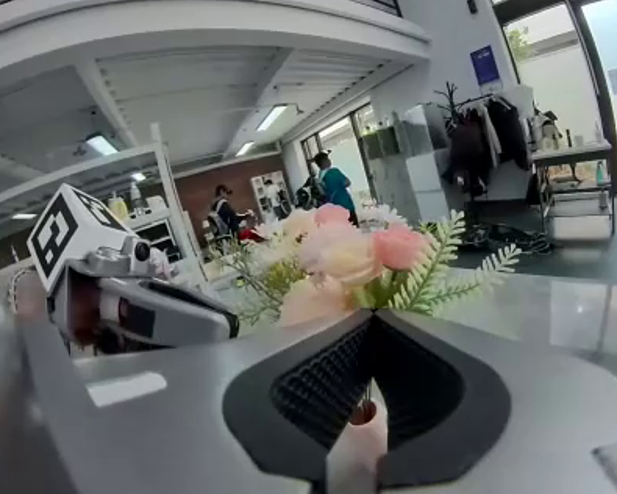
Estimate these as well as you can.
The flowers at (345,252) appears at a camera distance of 0.16 meters.
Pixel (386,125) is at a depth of 2.98 meters.
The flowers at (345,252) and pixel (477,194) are 2.61 meters apart.
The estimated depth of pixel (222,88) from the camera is 2.81 meters.
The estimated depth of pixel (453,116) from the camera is 1.92 meters.
